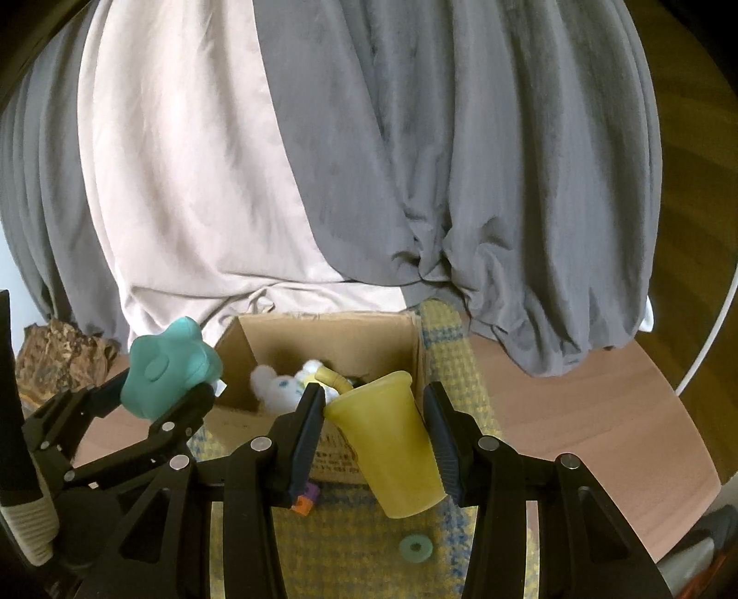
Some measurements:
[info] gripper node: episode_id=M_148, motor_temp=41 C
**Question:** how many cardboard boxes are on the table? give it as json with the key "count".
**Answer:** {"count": 1}

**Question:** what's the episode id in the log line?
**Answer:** it's M_148

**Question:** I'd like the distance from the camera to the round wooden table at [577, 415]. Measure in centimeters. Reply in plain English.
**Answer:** Roughly 33.7 centimeters from the viewpoint.

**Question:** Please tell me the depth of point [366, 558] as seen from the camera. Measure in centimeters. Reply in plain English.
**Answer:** That's 22.2 centimeters.

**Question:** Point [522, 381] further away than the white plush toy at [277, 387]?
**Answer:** Yes.

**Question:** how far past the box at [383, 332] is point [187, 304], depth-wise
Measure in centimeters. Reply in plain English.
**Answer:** Depth difference is 14.5 centimeters.

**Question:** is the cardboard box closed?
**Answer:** no, its top is open.

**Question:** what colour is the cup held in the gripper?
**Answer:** the cup is yellow.

